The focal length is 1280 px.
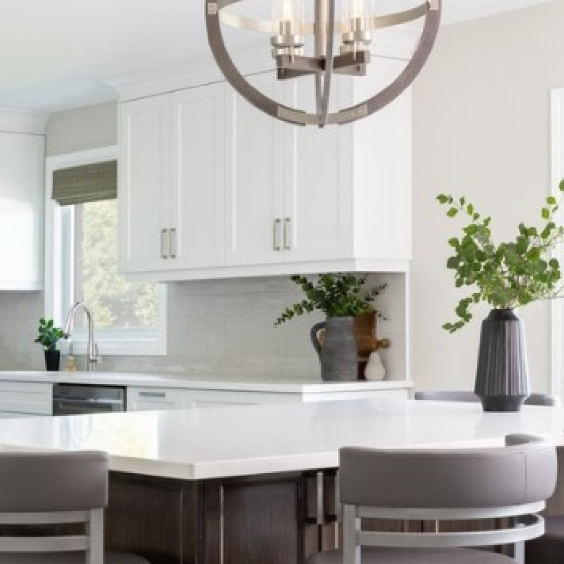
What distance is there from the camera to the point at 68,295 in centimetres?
766

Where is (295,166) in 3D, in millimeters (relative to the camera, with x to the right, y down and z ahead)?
(57, -505, 5629)

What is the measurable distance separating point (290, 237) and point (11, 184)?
2583mm

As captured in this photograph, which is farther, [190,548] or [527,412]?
[527,412]

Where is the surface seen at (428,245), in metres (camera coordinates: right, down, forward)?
(0.64, -0.16, 5.57)

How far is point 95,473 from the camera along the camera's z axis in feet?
7.34

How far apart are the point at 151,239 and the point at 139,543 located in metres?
3.81

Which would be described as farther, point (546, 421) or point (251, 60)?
point (251, 60)

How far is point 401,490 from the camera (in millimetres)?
2225

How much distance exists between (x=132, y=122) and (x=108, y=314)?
1371 mm

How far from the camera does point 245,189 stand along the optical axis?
19.2 feet

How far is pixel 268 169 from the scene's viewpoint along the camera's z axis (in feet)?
18.8

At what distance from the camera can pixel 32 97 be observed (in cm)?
715

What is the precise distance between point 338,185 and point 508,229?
74 centimetres

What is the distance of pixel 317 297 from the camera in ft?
18.9

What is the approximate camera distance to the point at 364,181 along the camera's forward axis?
5452mm

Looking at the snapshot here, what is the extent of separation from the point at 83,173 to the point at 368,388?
8.64ft

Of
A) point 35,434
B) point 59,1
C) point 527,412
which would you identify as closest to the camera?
point 35,434

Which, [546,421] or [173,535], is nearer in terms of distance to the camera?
[173,535]

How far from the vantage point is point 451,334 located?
5.47m

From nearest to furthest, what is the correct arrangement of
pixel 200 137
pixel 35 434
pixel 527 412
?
pixel 35 434
pixel 527 412
pixel 200 137

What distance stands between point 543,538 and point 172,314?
4.28 meters

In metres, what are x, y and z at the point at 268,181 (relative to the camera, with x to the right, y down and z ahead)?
(-0.06, -0.45, 5.74)
